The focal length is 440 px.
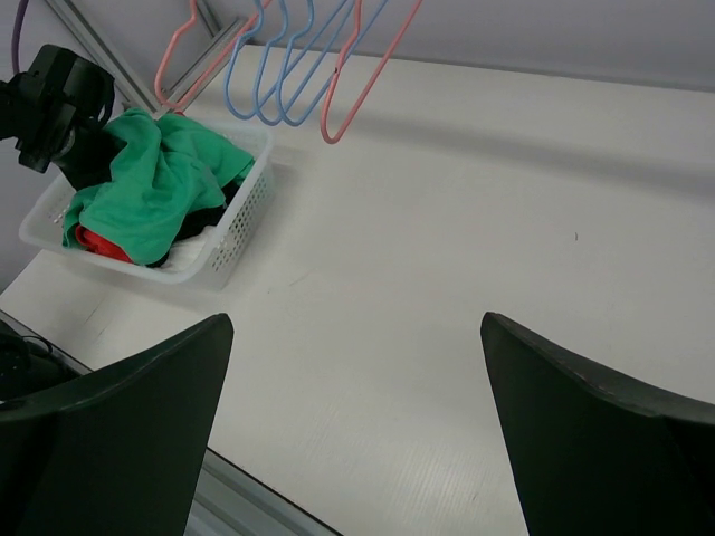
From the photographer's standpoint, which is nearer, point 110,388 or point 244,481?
point 110,388

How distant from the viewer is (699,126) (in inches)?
22.50

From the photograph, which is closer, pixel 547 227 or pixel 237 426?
pixel 237 426

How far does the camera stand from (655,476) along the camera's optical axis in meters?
0.064

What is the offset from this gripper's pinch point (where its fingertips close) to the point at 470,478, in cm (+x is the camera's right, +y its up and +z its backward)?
(11.2, -18.5, -27.9)

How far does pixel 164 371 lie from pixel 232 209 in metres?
0.491

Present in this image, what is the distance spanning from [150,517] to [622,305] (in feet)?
1.679

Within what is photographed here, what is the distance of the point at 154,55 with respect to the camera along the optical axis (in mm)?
891

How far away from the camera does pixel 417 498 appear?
43.0 cm

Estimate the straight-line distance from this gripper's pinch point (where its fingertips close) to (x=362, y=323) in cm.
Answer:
39.5

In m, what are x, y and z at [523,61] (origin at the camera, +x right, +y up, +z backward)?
(0.274, 0.353, -0.720)

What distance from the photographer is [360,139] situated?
0.713m

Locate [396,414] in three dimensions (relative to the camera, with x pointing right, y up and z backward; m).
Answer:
(0.041, -0.154, -0.476)

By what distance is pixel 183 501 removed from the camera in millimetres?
112

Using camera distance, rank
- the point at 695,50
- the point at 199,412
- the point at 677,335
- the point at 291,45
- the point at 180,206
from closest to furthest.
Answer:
the point at 199,412 → the point at 677,335 → the point at 180,206 → the point at 695,50 → the point at 291,45

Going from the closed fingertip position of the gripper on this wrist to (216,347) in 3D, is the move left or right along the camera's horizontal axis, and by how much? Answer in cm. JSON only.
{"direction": "left", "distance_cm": 4.3}

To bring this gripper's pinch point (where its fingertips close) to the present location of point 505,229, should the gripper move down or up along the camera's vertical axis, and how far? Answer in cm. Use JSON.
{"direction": "up", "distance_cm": 7.5}

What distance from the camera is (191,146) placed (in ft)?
1.947

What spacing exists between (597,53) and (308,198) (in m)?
0.491

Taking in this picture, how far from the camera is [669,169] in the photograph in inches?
21.65

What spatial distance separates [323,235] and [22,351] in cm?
39.9

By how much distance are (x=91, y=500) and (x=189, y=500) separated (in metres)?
0.047

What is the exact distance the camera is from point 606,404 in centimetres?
7.6

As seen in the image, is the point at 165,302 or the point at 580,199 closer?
the point at 580,199

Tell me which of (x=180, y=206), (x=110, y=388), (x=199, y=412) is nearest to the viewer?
(x=110, y=388)

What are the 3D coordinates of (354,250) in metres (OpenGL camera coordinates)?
(-0.006, 0.032, -0.601)

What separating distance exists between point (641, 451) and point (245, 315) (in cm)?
56.0
